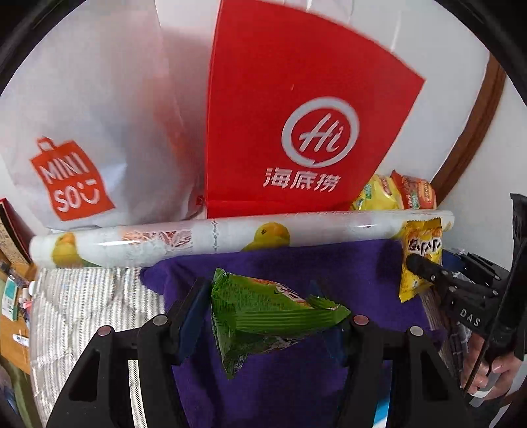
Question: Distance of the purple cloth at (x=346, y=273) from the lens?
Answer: about 0.264 metres

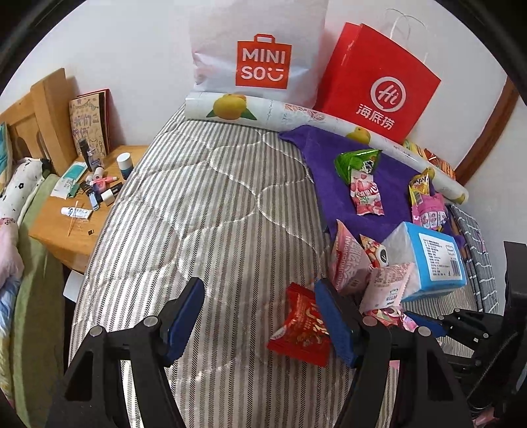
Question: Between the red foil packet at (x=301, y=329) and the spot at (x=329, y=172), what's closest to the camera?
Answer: the red foil packet at (x=301, y=329)

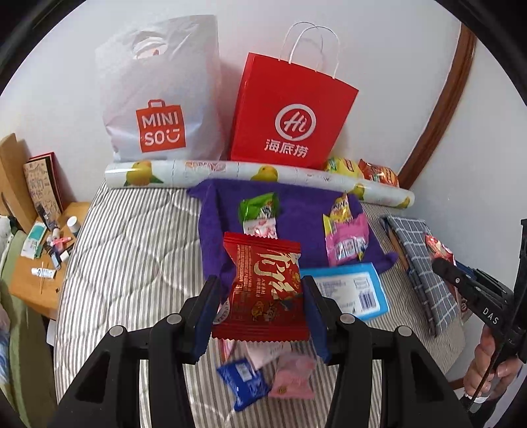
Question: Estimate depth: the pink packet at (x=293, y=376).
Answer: about 0.193 metres

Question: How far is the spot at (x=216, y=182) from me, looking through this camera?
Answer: about 0.366 metres

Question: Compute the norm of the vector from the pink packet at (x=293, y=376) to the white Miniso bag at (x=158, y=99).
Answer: about 0.445 metres

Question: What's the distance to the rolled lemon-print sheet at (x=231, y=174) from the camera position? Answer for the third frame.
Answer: about 0.375 metres

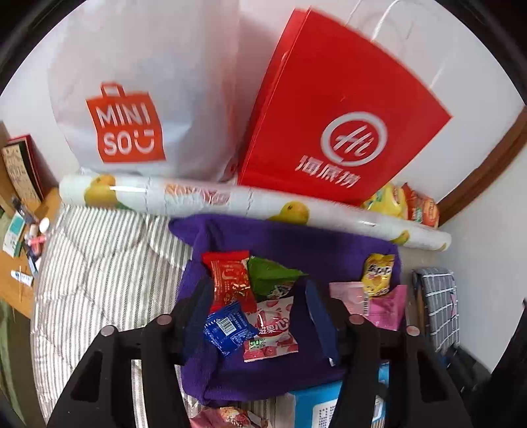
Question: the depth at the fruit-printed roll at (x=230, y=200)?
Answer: about 0.232 metres

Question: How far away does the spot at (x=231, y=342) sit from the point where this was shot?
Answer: about 0.181 metres

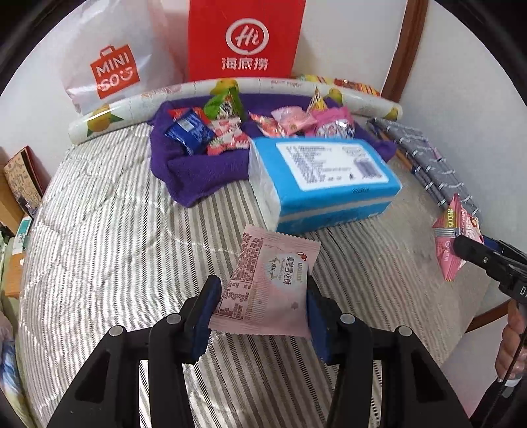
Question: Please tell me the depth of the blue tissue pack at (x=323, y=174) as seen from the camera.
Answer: about 0.169 metres

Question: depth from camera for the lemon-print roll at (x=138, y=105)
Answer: about 0.266 metres

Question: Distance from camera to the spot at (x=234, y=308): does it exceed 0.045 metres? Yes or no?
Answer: yes

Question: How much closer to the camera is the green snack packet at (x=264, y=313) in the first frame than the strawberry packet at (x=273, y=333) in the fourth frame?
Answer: 0.124 metres

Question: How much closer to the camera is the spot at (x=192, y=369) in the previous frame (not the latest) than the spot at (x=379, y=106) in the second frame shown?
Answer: 0.163 metres

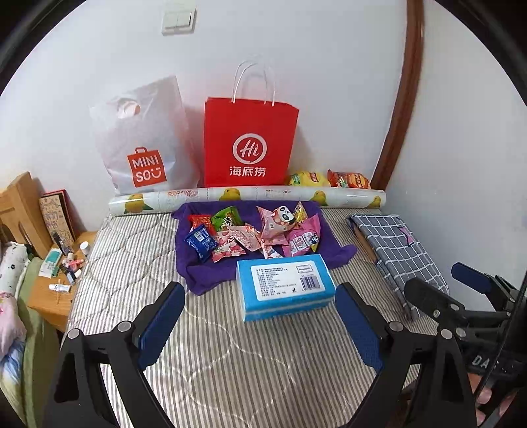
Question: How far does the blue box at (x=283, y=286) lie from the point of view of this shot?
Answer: about 0.307 metres

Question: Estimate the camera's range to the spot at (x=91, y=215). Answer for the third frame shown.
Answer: about 0.286 metres

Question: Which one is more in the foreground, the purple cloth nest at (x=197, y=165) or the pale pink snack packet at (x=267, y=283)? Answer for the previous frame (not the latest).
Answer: the pale pink snack packet

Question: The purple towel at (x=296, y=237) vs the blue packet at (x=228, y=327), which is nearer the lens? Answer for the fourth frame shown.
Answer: the blue packet

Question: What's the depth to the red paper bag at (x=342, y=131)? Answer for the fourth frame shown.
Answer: about 0.199 metres

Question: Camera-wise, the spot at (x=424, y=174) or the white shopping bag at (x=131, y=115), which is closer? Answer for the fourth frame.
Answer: the white shopping bag at (x=131, y=115)

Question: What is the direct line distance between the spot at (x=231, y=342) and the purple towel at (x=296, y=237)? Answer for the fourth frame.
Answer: about 0.162 metres

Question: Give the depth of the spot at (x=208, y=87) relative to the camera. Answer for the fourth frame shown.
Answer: about 0.144 metres

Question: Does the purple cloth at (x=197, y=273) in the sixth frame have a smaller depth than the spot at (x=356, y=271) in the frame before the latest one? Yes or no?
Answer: no

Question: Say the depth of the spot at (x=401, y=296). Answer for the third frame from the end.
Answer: about 0.246 metres

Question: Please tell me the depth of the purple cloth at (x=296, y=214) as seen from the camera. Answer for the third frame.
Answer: about 0.413 metres

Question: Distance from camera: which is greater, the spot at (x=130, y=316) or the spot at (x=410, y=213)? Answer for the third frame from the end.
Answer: the spot at (x=410, y=213)

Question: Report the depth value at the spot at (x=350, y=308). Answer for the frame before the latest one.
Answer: about 0.164 metres

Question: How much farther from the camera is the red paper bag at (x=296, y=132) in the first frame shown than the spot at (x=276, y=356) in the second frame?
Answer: 0.026 metres

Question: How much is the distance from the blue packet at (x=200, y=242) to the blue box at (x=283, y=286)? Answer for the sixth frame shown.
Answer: about 0.184 metres

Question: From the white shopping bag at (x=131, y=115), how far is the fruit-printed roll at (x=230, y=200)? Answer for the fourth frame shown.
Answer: about 0.147 metres

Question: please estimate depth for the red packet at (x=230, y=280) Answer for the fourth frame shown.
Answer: about 0.203 metres

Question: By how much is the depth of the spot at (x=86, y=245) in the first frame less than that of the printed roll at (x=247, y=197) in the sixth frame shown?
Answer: 0.348 metres

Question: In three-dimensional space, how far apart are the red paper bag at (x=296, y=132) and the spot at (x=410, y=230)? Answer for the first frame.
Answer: about 0.158 metres

